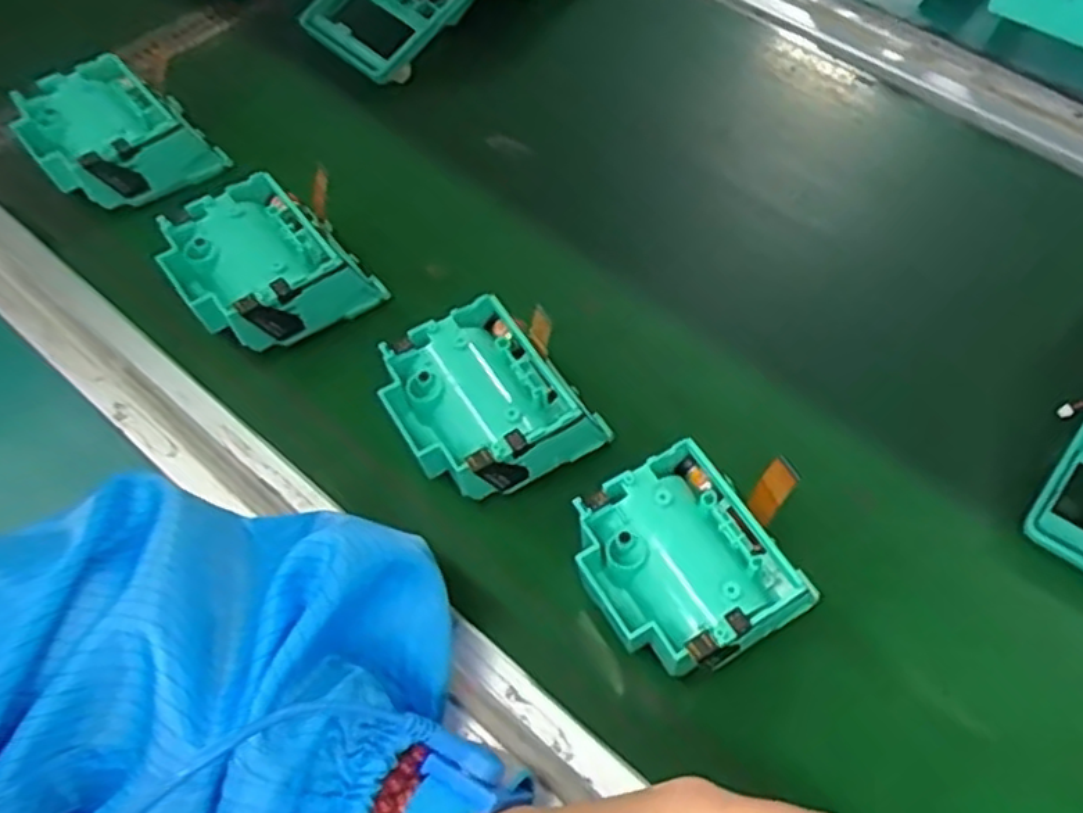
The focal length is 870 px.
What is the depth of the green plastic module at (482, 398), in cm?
37.3
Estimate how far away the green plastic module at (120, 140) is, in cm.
47.1
